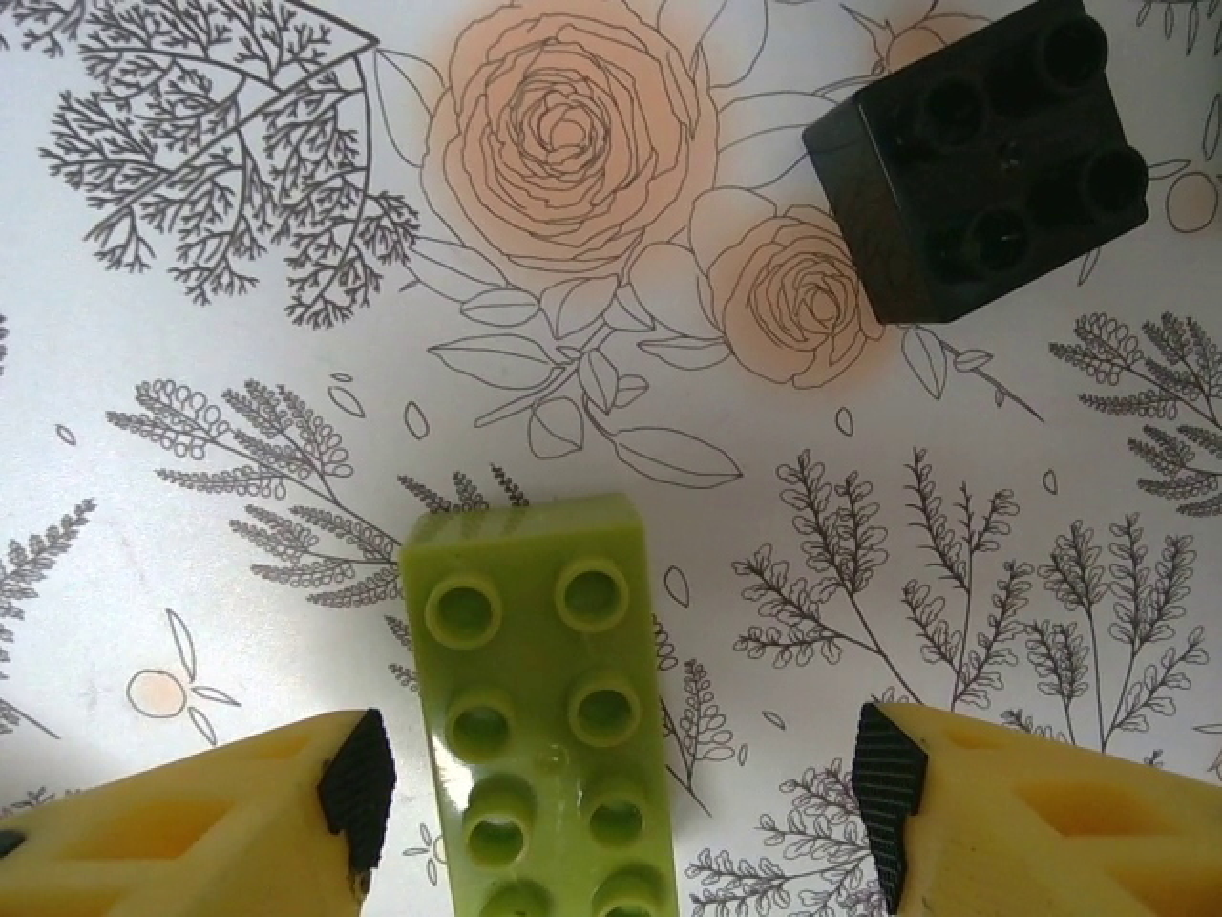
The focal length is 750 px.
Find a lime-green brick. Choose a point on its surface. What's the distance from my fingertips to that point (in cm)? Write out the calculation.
Where the fingertips would meet: at (626, 742), depth ≈ 9.3 cm
Lime-green brick: at (537, 669), depth ≈ 9.8 cm
Forward = object depth − fingertip depth = 9.8 − 9.3 = 0.5 cm
Right of the fingertips ≈ -1.2 cm
Down from the fingertips ≈ -0.8 cm
Distance = √(forward² + right² + down²) = √(0.5² + (-1.2)² + (-0.8)²) = 1.5 cm
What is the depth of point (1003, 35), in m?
0.09
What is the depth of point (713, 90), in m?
0.11
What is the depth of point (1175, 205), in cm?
11.7
